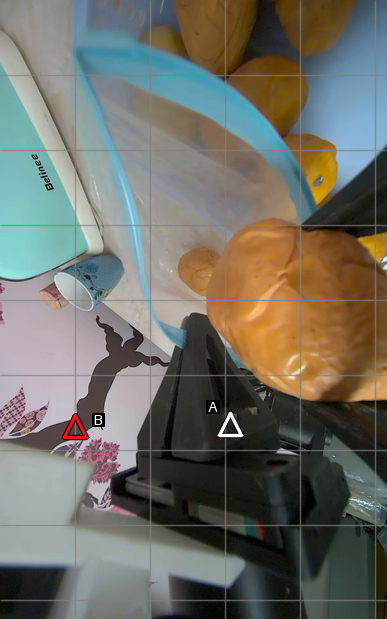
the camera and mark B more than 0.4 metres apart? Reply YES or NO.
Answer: YES.
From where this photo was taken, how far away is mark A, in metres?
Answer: 0.108
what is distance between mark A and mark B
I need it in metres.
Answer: 0.480
